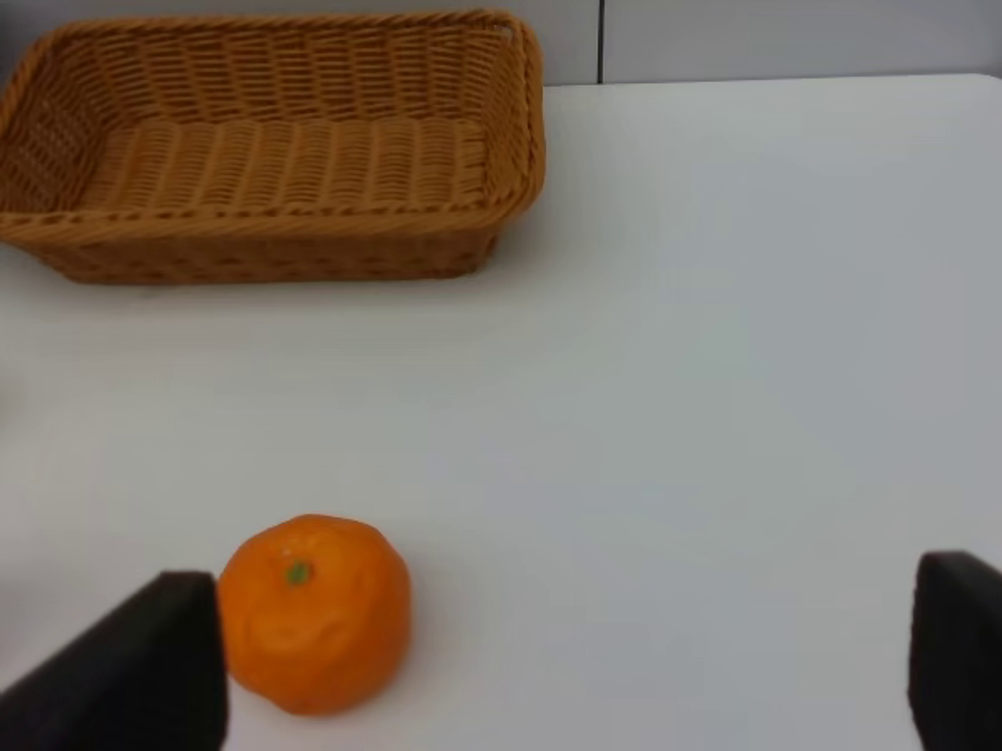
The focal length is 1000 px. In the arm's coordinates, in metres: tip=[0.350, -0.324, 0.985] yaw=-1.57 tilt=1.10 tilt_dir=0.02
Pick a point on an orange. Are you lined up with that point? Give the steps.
Orange: at (314, 613)
Going straight down, the gripper lands: below the image
Offset right in the image ≈ -0.090 m
Offset up in the image ≈ 0.110 m
Image right, in the arm's axes = (cos(yaw), sin(yaw)) = (cos(-1.57), sin(-1.57)) = (0.001, -1.000)
Image up, in the arm's axes = (-sin(yaw), cos(yaw)) = (1.000, 0.001)
Move = offset right · image right + offset up · image up = -0.090 · (0.001, -1.000) + 0.110 · (1.000, 0.001) = (0.110, 0.090) m
Target = tip + move = (0.350, -0.324) + (0.110, 0.090) = (0.460, -0.234) m
Distance to move = √(0.110² + 0.090²) = 0.142 m
Lined up (within 0.02 m)? 0.142 ≥ 0.02, so no
